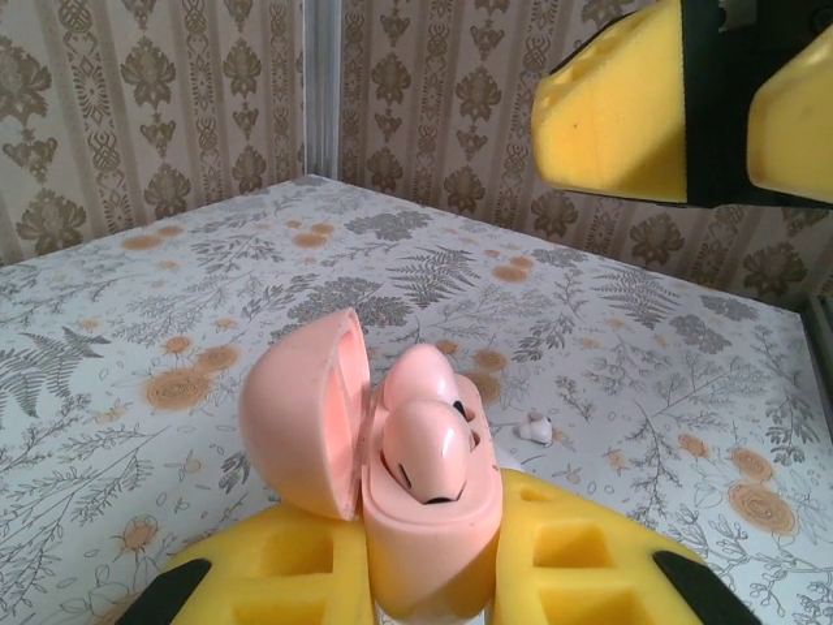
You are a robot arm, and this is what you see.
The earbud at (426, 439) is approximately 1.3 cm in width.
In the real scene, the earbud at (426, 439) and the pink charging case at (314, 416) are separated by 1.6 cm, point to point.
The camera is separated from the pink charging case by 6.3 cm.
